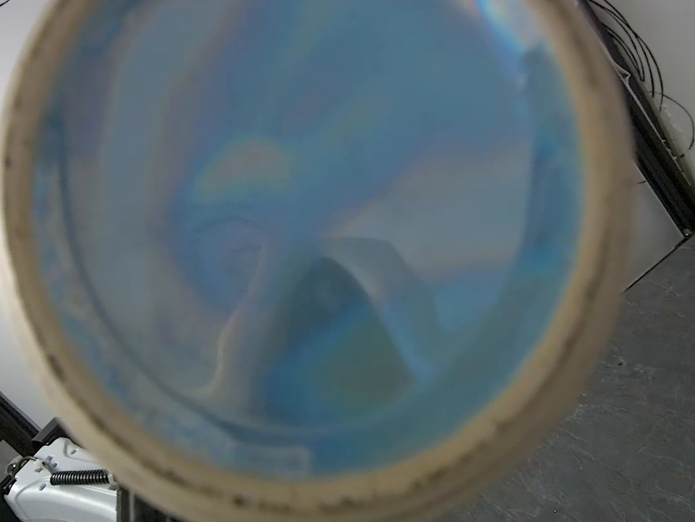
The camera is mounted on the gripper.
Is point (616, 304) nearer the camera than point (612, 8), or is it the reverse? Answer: point (616, 304)
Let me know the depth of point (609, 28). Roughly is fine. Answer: 27 inches
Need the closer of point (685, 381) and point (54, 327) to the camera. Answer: point (54, 327)
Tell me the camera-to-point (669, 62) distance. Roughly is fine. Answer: 25 inches
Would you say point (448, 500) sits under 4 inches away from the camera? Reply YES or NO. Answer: YES
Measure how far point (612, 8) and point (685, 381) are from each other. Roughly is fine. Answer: 18 inches
